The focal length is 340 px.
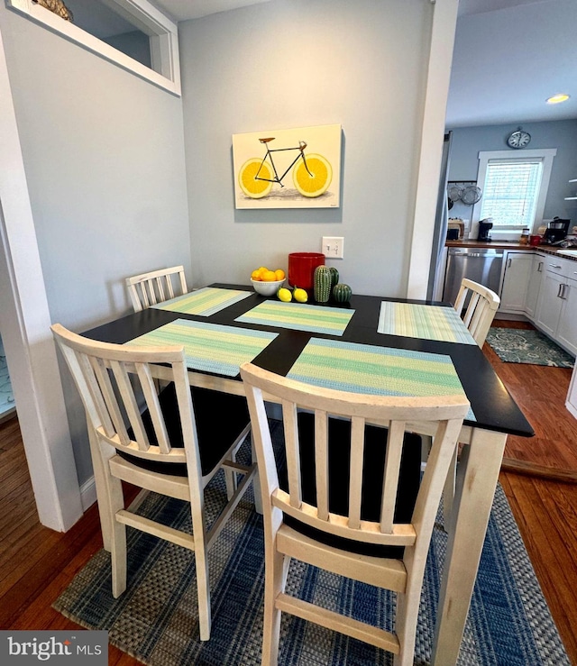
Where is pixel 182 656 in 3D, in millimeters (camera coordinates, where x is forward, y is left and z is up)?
(1032, 317, -969)

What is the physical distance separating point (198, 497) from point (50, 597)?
0.73 meters

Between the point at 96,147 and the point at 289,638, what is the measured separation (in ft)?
6.43

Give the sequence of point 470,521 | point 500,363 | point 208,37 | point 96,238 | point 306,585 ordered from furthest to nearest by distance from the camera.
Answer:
point 500,363, point 208,37, point 96,238, point 306,585, point 470,521

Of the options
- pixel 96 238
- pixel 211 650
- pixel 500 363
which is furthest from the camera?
pixel 500 363

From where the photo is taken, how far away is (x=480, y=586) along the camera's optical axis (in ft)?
4.08

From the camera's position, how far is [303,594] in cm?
122

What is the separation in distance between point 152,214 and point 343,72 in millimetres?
1170

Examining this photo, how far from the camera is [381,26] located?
155 cm

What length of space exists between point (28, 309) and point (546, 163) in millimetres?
5890

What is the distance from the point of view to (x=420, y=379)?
939 mm

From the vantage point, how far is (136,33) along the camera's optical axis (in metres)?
1.93

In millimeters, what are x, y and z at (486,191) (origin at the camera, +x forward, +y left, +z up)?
(4926, -2828, 2023)

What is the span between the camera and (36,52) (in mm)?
1184

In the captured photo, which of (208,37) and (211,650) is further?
(208,37)

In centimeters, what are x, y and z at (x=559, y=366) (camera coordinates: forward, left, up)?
(303, -238, -29)

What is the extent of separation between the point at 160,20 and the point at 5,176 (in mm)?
1260

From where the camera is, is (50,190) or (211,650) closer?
(211,650)

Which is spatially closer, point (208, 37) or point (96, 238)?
point (96, 238)

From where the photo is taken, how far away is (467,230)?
5.10 m

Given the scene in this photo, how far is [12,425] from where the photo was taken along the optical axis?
2.14 meters

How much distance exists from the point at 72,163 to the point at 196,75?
0.97 m

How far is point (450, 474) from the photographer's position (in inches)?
55.5
